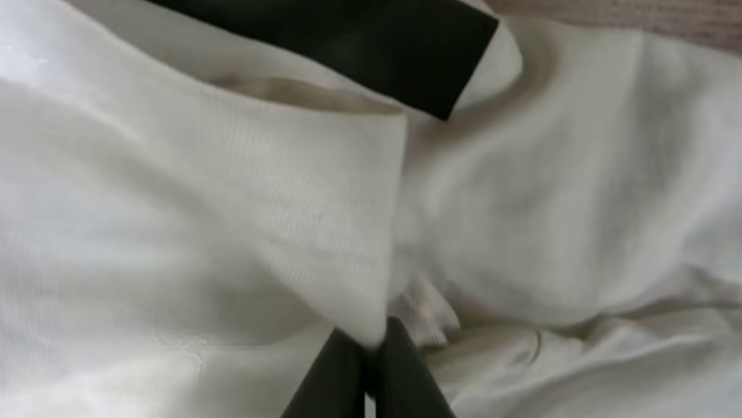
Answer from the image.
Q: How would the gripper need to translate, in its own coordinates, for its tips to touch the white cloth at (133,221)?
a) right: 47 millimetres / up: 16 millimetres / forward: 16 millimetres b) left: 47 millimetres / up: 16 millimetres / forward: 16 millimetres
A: b
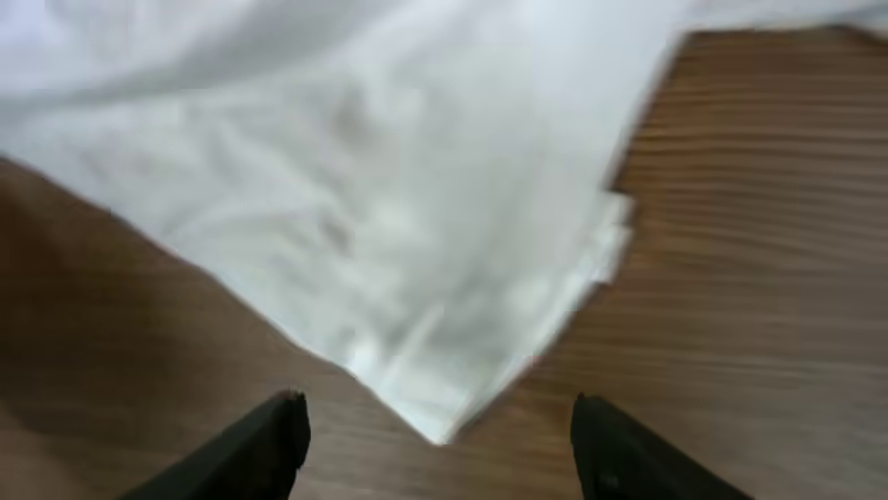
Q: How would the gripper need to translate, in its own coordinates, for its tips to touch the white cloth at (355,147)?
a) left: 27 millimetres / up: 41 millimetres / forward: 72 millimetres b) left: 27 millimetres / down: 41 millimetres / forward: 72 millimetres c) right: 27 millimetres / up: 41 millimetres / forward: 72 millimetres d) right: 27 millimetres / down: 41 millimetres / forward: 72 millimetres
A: a
